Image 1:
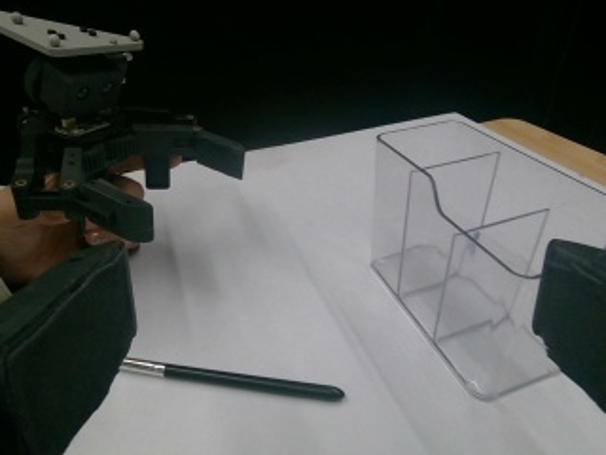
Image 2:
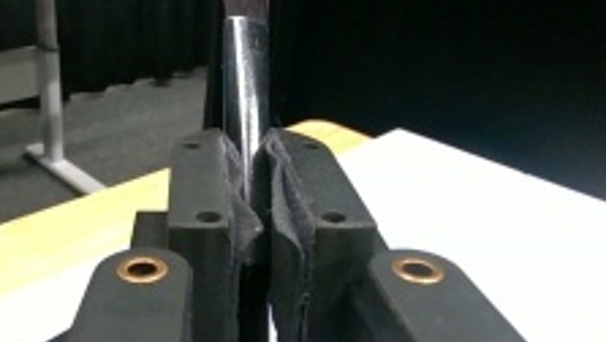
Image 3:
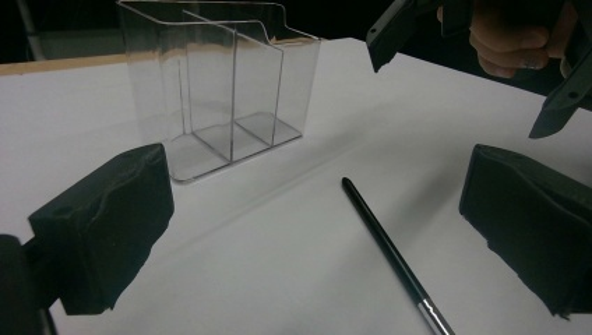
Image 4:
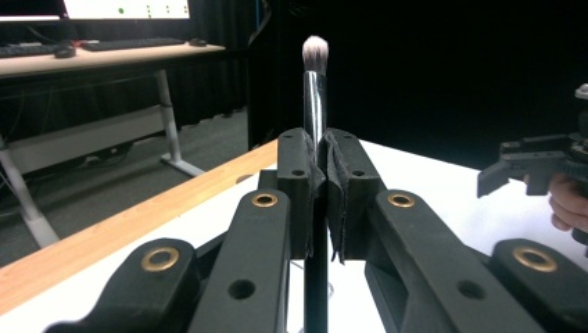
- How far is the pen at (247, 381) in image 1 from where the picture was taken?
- It's about 22.8 cm away.
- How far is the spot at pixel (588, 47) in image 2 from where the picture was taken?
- 95.1 cm or so.
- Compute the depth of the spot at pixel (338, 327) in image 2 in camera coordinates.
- Somewhere near 8.5 cm.
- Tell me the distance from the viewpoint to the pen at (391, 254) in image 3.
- It's about 17.2 cm away.
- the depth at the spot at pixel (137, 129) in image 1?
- Depth: 27.8 cm.
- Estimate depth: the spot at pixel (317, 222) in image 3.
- Around 19.1 cm.
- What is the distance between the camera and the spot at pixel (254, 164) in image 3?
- 23.5 cm or so.
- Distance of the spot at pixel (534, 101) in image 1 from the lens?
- 130.9 cm.
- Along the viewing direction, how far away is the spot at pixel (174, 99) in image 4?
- 225.7 cm or so.
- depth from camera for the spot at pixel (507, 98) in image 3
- About 47.4 cm.
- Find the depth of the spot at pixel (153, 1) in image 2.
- I'd say 243.2 cm.
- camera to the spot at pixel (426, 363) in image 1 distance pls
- Roughly 23.8 cm.
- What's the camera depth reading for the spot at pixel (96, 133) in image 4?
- Depth: 152.1 cm.
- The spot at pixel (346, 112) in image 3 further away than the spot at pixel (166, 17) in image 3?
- Yep.
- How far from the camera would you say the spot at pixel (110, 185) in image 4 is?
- 172.5 cm, roughly.
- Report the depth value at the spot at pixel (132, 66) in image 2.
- That's 246.7 cm.
